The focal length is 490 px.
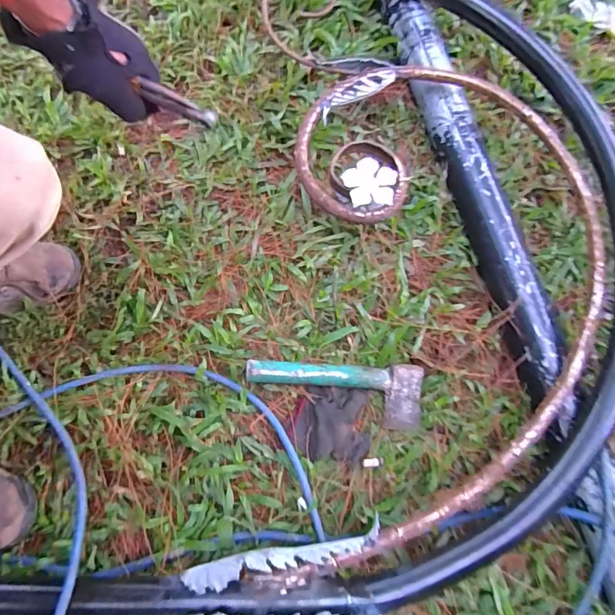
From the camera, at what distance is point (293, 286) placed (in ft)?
2.49

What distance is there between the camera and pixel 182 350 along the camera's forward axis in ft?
2.42

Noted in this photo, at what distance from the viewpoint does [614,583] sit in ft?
2.10

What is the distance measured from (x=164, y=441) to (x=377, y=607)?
34.9 cm

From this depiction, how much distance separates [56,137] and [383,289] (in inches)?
24.17

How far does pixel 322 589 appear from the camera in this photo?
0.60 metres

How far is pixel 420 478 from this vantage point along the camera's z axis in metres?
0.70

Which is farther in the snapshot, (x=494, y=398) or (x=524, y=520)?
(x=494, y=398)

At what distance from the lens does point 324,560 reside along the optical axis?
604 mm

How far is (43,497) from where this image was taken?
27.11 inches

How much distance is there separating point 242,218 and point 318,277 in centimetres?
16.2

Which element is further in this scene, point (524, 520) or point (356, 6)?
point (356, 6)

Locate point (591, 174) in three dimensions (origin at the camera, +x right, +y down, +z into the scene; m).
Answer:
(0.475, -0.225, 0.801)

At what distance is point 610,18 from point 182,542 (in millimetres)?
1120

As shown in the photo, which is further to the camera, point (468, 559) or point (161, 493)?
point (161, 493)

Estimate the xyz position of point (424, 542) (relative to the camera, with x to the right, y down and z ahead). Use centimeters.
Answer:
(16.3, 32.3, 70.1)

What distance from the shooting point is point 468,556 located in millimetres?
604

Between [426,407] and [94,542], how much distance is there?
49.4 cm

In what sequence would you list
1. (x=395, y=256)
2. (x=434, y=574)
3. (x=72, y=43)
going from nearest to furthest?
(x=72, y=43) < (x=434, y=574) < (x=395, y=256)

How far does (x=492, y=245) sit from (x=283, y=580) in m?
0.54

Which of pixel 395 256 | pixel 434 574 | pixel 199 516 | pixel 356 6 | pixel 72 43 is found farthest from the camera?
pixel 356 6

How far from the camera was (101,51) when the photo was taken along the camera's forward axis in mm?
441

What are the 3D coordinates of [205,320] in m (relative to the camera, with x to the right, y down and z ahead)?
(-0.157, 0.017, 0.749)
